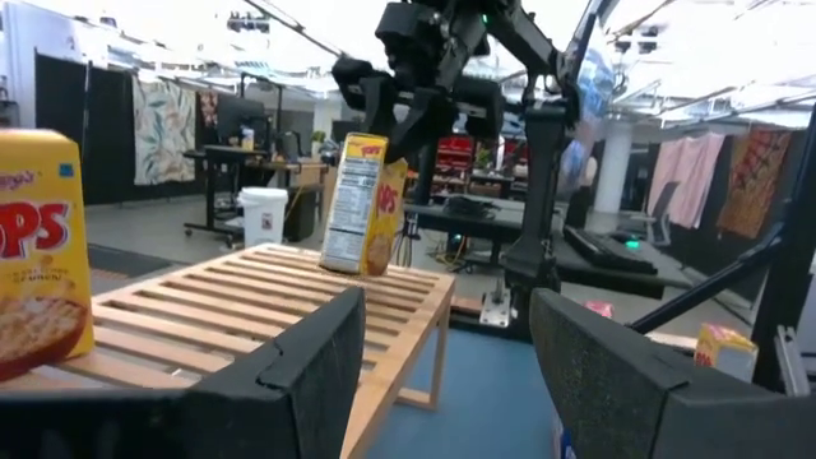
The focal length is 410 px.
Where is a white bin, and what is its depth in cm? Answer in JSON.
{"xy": [262, 202], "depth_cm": 379.2}
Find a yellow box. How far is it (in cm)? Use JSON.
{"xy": [727, 349], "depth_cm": 49.0}
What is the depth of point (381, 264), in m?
0.410
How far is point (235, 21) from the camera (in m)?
5.103
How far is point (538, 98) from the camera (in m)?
0.639
